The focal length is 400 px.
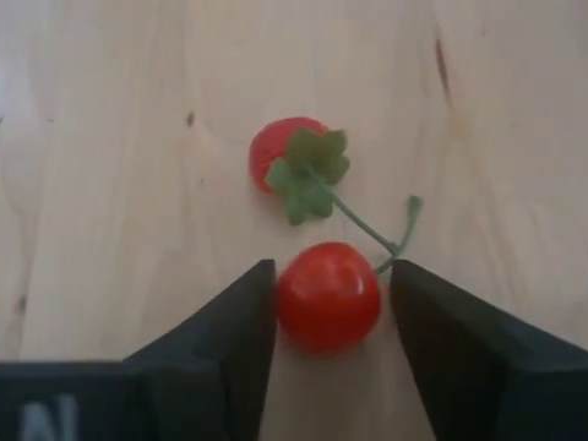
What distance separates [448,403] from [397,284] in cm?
3.2

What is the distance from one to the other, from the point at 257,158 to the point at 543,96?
0.095 metres

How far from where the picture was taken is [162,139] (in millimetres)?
131

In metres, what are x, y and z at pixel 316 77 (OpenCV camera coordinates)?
(0.008, -0.049, 0.135)

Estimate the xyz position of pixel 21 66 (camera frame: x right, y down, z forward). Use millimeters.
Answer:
(-101, -57, 148)

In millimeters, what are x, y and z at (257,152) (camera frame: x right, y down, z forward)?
(-10, -19, 110)

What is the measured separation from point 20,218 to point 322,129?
9.8cm

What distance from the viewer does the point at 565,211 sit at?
0.365ft

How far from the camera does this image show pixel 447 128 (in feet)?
0.407

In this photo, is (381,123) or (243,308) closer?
(243,308)

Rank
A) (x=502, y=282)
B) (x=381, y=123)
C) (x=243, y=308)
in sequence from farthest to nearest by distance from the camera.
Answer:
(x=381, y=123) > (x=502, y=282) > (x=243, y=308)

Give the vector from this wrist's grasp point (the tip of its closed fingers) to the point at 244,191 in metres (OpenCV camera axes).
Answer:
(-0.027, -0.028, 0.013)

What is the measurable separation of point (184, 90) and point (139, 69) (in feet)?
0.068

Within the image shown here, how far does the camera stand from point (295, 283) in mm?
96

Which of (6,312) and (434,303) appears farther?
(6,312)

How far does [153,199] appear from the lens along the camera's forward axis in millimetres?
123

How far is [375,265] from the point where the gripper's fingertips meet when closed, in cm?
1.2

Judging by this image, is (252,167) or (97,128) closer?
(252,167)

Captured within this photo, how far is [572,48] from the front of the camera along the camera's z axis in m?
0.132

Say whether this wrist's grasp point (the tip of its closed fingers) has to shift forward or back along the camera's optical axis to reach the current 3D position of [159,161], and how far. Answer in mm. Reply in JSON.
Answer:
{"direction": "forward", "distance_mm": 19}

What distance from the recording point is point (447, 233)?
0.367 ft

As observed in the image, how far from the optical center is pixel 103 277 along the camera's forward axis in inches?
4.53

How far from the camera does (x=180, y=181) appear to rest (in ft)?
0.409

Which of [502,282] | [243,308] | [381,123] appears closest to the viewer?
[243,308]

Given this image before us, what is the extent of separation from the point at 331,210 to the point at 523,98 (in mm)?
74

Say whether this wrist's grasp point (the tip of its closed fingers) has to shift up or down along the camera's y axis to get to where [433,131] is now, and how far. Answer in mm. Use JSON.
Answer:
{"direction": "up", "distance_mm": 47}

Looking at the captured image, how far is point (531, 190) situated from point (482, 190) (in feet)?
0.046
